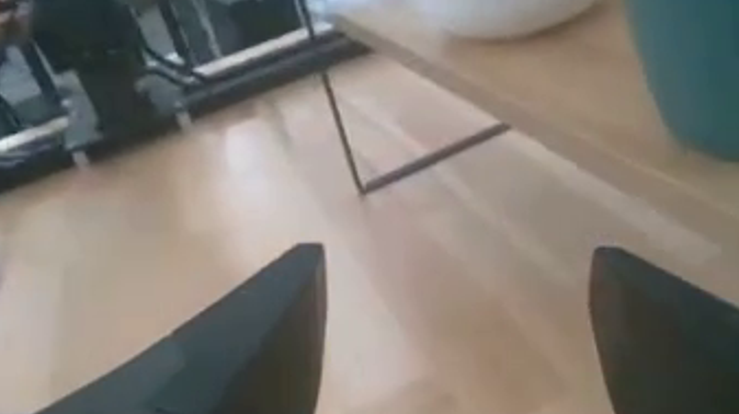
[INFO] nearer the camera, point (639, 349) or point (323, 180): point (639, 349)
[INFO] nearer the camera, point (303, 125) or point (356, 294): point (356, 294)
[INFO] nearer the camera, point (91, 139) or point (185, 281): point (185, 281)
[INFO] range to point (165, 250) (cm): 52.6
